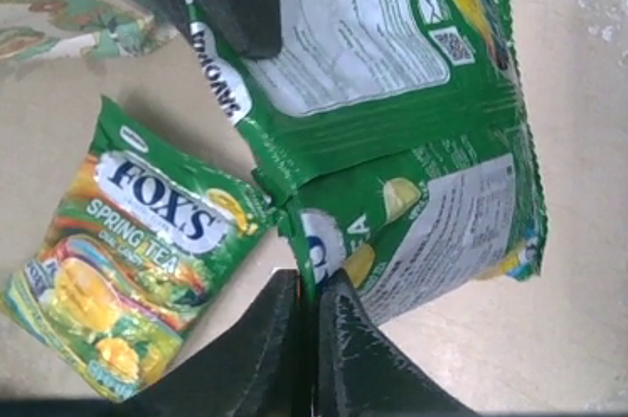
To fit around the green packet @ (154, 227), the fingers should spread 4.5 inches.
